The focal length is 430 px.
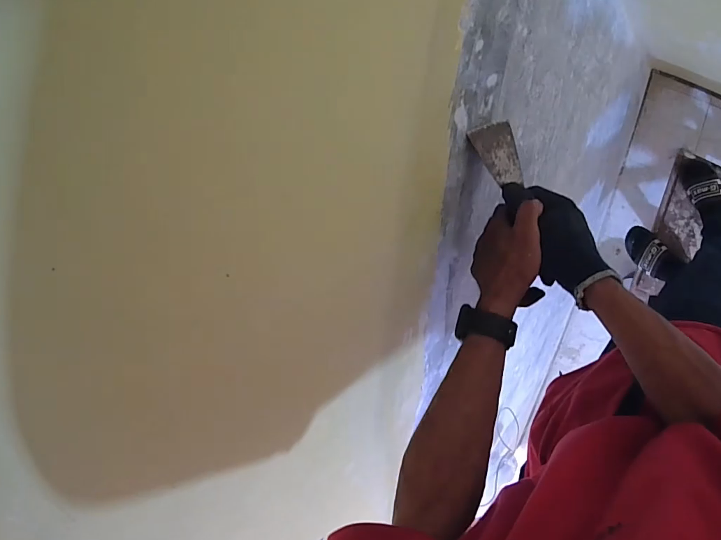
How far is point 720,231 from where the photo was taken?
0.766 m

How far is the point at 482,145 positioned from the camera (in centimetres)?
42.7

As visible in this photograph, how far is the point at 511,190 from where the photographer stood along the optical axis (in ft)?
1.425

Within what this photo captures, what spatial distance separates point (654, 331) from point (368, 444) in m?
0.356

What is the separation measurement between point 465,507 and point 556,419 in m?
0.206

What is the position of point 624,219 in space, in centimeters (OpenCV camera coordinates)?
(118.5, -26.1, 168.5)

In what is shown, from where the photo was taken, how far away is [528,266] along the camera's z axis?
39.6 cm

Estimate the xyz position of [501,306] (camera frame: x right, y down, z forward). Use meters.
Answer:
(0.136, 0.035, 0.397)

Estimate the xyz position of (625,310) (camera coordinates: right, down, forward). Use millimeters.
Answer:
(242, 34, 341)

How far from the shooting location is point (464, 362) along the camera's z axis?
0.376m

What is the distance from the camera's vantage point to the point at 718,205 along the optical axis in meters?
0.801

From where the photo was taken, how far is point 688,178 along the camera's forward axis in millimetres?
867

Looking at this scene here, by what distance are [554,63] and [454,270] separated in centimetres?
34.5

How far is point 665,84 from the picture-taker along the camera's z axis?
133.2 centimetres

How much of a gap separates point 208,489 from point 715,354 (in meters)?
0.569

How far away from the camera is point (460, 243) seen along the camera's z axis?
523 mm

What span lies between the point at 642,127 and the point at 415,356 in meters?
1.624
